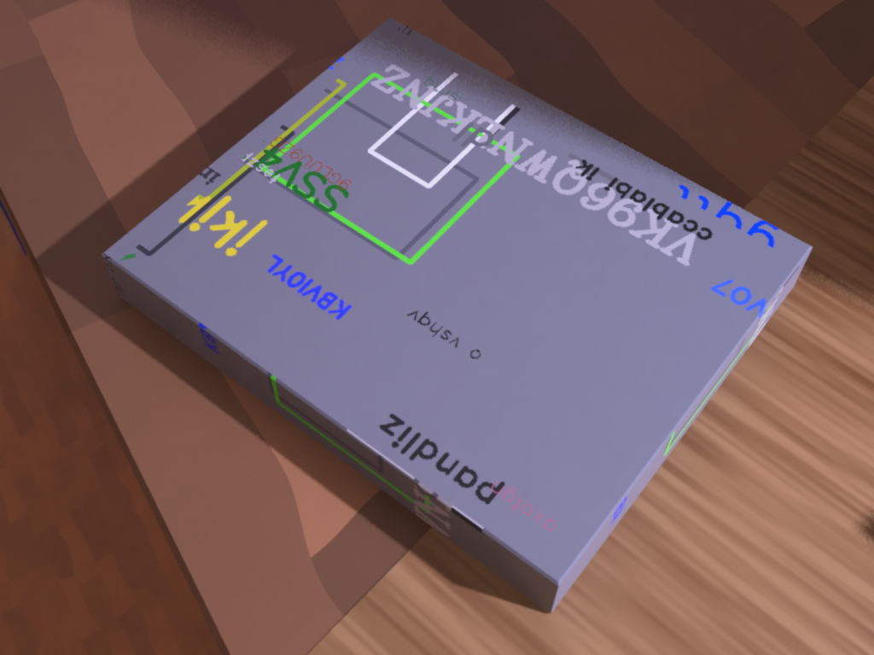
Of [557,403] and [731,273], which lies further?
[731,273]

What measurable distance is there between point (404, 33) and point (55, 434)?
3.157 feet

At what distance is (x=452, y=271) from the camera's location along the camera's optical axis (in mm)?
349

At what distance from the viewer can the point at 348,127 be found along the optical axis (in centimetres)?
38.5

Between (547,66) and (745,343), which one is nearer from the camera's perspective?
(745,343)

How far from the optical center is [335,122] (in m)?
0.39

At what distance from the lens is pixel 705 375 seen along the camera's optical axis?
1.077 ft

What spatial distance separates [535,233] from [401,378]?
72mm

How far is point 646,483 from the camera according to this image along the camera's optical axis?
0.33 meters

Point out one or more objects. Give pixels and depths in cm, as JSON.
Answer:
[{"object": "box", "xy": [463, 297], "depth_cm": 34.4}]

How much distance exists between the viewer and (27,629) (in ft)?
3.65

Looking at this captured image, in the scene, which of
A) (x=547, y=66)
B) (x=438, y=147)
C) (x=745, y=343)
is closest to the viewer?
(x=745, y=343)

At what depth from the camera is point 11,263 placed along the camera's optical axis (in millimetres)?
1377

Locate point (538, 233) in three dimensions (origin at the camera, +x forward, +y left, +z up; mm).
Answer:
(359, -34, 32)

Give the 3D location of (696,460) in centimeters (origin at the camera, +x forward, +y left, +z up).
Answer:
(33.9, -8.2, -4.2)

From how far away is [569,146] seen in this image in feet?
1.25

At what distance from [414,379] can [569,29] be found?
7.82 inches

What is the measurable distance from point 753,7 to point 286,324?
0.26m
